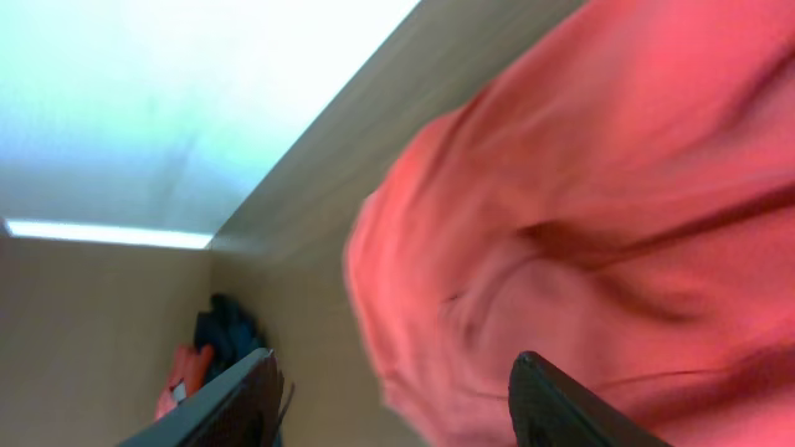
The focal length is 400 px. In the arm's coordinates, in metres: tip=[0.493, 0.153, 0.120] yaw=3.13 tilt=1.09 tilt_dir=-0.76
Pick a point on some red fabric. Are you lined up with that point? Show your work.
Red fabric: at (575, 230)
Spot straight below the gripper: (641, 346)
Gap right in the image ~ -0.022 m
Gap up in the image ~ 0.052 m
Image right, in the arm's axes = (cos(yaw), sin(yaw)) = (cos(3.13), sin(3.13)) = (-1.000, 0.012)
Image up, in the arm's axes = (-sin(yaw), cos(yaw)) = (-0.012, -1.000)
Move = gap right * image right + gap up * image up = -0.022 * (-1.000, 0.012) + 0.052 * (-0.012, -1.000) = (0.021, -0.052) m
New position = tip + move = (0.493, 0.153) + (0.021, -0.052) = (0.514, 0.101) m
Distance to move = sqrt(0.021**2 + (-0.052)**2) = 0.056 m
Lined up (within 0.02 m)? 0.056 >= 0.02, so no
